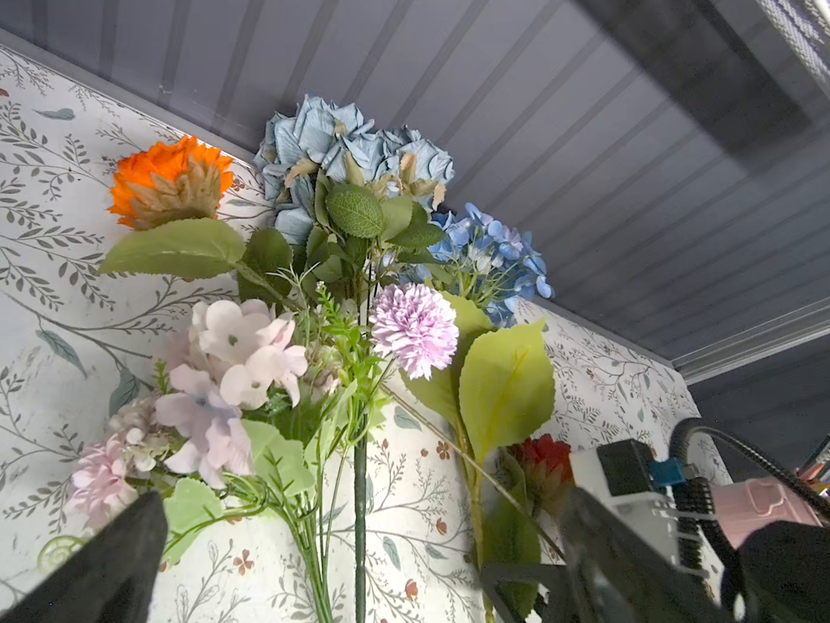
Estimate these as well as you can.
In the camera's image, would moving the pale pink spray seen at (235, 359) straight to the left head it toward the lilac pompom seen at (413, 328)?
[1] no
[2] yes
1
If someone wants the gripper to touch the pale pink spray seen at (235, 359), which way, right or left, should they move it in the camera's view?
[1] right
[2] left
2
Suppose someone pokes the orange daisy seen at (171, 180) so it slides right in the picture; does it go away from the centre or toward the centre of the frame?
[1] away from the centre
[2] toward the centre
2
To move the orange daisy seen at (171, 180) toward the frame edge it is already nearest, should the wrist yaw left or right?
[1] left
[2] right
2
